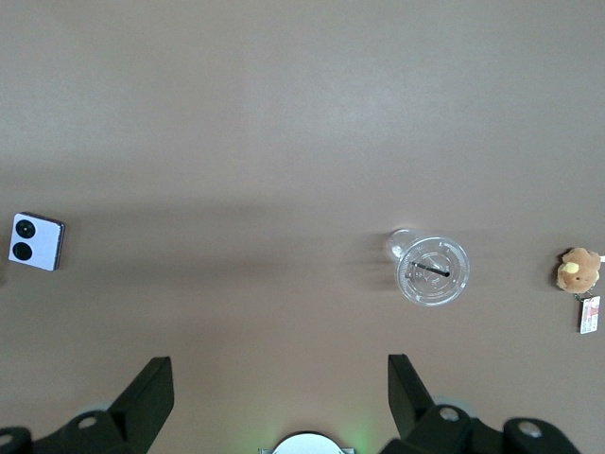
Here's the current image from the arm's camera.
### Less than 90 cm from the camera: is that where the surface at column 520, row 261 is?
Yes.

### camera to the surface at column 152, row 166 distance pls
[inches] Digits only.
23.4

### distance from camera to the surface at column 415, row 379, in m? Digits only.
0.127

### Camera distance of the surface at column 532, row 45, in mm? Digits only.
562

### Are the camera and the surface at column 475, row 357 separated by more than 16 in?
Yes.

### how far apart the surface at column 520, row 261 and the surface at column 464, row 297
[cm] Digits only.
11.4

